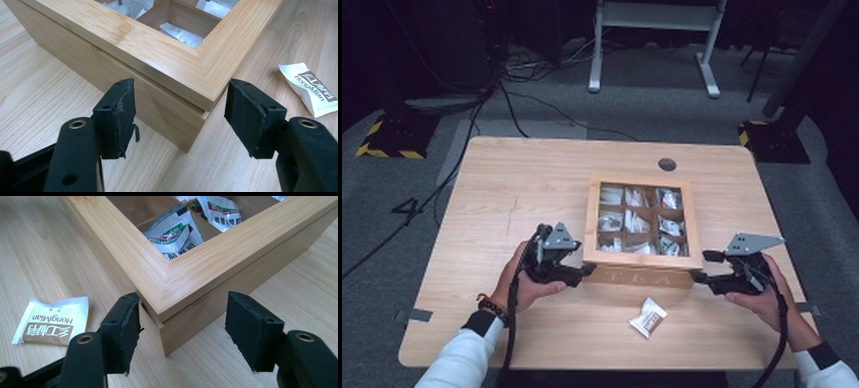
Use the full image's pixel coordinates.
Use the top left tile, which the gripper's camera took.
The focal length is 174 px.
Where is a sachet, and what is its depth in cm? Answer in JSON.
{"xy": [313, 90], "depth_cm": 18.1}
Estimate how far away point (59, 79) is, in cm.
19.1
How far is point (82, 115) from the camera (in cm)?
16.9
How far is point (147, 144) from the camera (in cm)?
15.8
